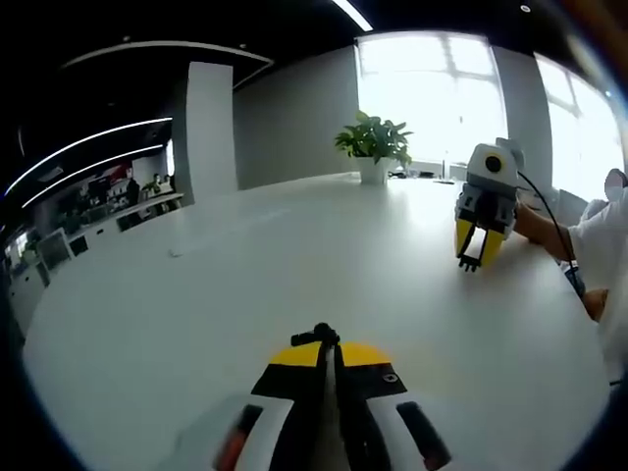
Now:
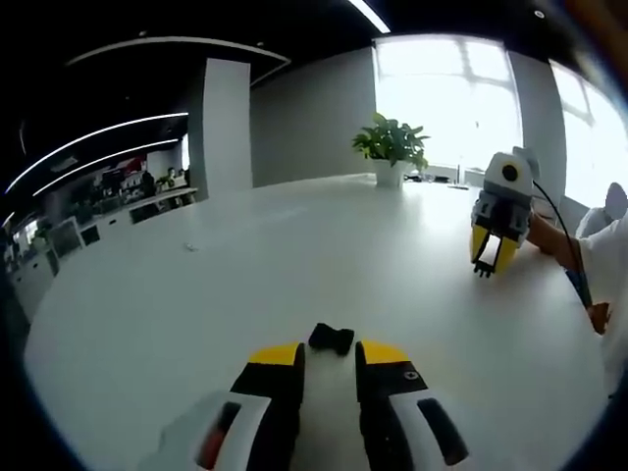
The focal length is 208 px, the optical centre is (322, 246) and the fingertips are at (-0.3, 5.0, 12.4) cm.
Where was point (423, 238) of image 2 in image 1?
[409, 235]
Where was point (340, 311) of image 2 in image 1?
[329, 311]
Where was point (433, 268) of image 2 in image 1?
[420, 264]
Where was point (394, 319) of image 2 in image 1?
[381, 317]
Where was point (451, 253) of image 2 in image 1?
[438, 248]
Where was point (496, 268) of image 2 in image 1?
[481, 261]
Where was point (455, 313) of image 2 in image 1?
[444, 308]
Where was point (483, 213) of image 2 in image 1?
[467, 206]
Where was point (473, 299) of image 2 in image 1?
[460, 294]
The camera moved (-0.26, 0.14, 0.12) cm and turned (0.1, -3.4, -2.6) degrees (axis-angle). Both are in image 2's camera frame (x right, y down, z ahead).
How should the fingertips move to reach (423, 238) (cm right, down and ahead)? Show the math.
In image 1: (409, 235)
Lens distortion: small
With the camera's turn undone = (409, 235) rotated by (-0.1, 3.4, 2.6) degrees = (424, 239)
Disparity in x = 424 - 423 = 1 px, too small to triangulate
Depth by eye ≈ 30.2 cm
Right of the camera ≈ 15.9 cm
Down from the camera ≈ -1.2 cm
Offset = (right, down, depth) - fingertips = (15.9, -1.2, 30.2) - (-0.3, 5.0, 12.4) = (16.2, -6.2, 17.8) cm
Between the fingers? no
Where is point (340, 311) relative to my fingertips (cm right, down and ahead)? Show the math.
In image 1: (329, 311)
Lens distortion: small
With the camera's turn undone = (329, 311) rotated by (-0.1, 3.4, 2.6) degrees = (338, 312)
Disparity in x = 338 - 340 = -2 px, too small to triangulate
Depth by eye ≈ 16.2 cm
Right of the camera ≈ 1.4 cm
Down from the camera ≈ 5.3 cm
Offset = (right, down, depth) - fingertips = (1.4, 5.3, 16.2) - (-0.3, 5.0, 12.4) = (1.7, 0.3, 3.8) cm
Between the fingers? no
